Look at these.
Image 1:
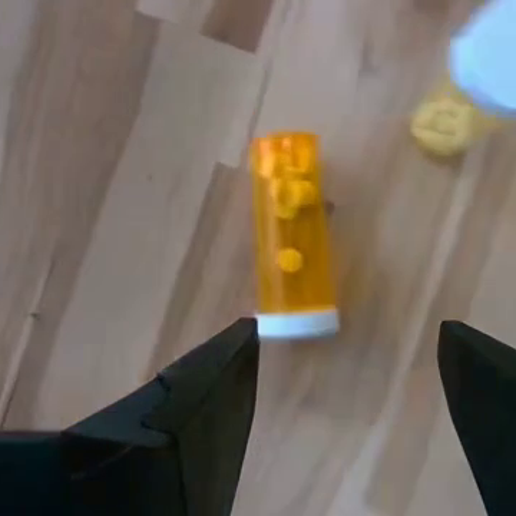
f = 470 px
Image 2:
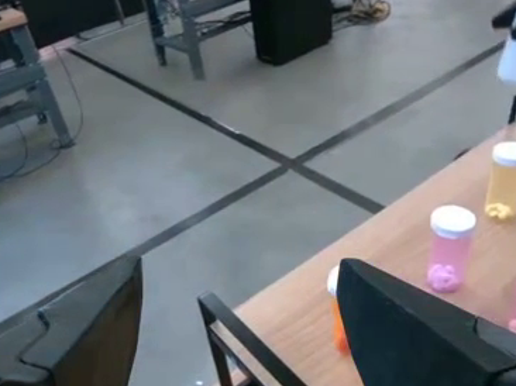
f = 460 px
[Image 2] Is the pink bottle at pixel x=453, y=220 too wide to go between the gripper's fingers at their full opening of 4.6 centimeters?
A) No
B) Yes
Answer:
A
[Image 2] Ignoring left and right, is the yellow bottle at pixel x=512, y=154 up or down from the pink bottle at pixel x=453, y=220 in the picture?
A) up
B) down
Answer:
A
